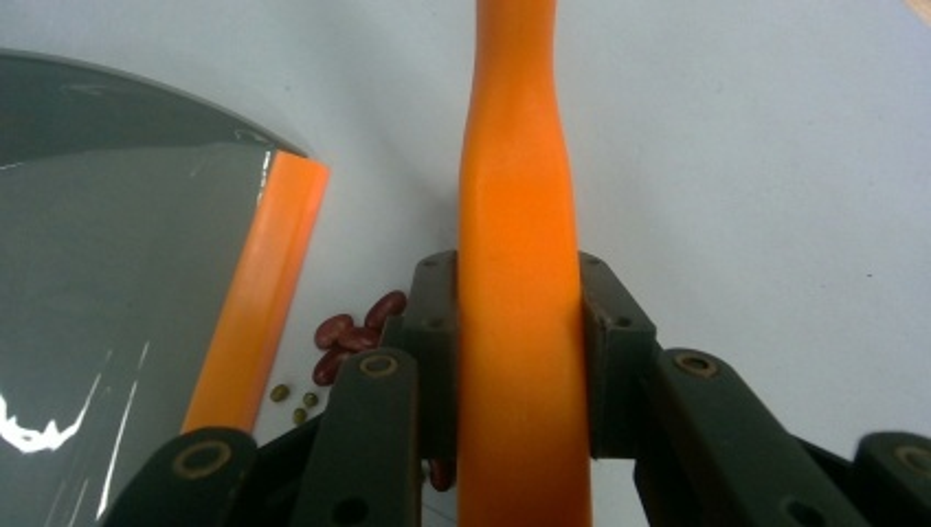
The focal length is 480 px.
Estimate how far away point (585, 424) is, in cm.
7.9
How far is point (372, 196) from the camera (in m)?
0.157
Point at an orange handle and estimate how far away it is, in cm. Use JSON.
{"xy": [521, 361], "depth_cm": 8.1}
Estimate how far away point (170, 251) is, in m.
0.148
